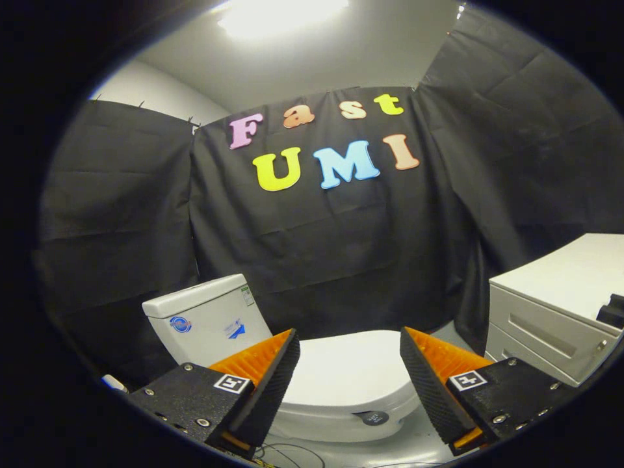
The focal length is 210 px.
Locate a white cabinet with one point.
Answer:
(564, 312)

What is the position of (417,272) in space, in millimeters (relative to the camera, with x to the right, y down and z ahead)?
(609, 255, 1113)

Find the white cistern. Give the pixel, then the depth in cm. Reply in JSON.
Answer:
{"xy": [207, 318], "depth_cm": 44.5}

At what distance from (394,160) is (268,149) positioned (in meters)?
0.894

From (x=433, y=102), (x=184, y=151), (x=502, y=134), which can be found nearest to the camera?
(x=502, y=134)

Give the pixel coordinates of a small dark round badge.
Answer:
(374, 417)

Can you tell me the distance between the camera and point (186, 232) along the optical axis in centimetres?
120.1

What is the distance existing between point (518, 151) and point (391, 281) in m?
1.031

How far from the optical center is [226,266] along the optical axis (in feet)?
4.037

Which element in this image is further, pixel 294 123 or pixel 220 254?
pixel 294 123

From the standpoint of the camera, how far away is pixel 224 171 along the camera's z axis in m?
1.372

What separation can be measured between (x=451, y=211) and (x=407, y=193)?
307mm

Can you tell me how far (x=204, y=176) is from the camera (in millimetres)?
1352

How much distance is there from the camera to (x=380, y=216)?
119.4cm

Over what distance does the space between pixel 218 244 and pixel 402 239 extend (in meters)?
1.123

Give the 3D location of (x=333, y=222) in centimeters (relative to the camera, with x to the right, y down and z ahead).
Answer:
(12.5, -7.7, 123.7)

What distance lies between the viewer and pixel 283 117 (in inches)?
58.71

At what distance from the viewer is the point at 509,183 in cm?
59.7

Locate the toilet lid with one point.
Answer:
(346, 374)

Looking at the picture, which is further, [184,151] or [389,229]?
[184,151]

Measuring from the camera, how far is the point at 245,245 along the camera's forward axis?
1.279 m
